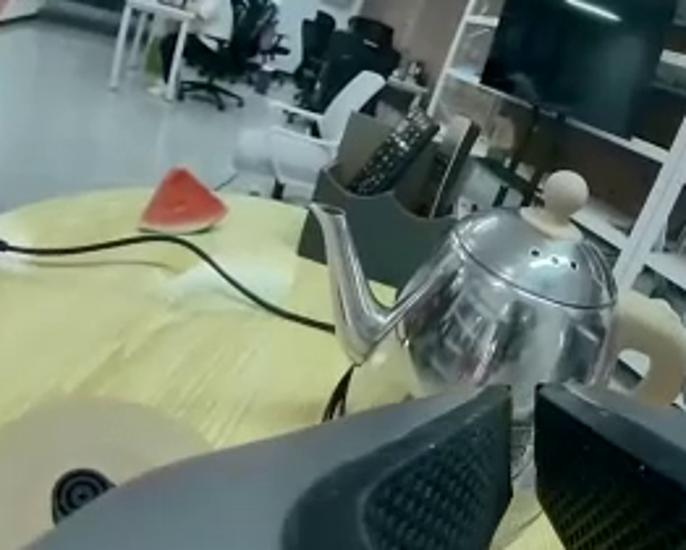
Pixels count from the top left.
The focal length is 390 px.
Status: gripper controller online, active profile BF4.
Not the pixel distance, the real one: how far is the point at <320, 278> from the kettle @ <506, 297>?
29.5 cm.
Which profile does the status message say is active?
The active profile is BF4.
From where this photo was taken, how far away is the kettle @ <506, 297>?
17.5 cm.
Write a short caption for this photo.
Gripper near a metal kettle
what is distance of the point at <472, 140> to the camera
40.6 cm.
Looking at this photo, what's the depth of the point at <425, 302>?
20.0 cm.
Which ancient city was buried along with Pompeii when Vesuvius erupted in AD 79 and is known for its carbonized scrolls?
Herculaneum
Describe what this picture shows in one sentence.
A gripper reaches toward a shiny metal kettle on a yellowish table, with a watermelon slice, a black cable and a dark holder with a remote nearby, and an office in the background.
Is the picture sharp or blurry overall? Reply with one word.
Blurry
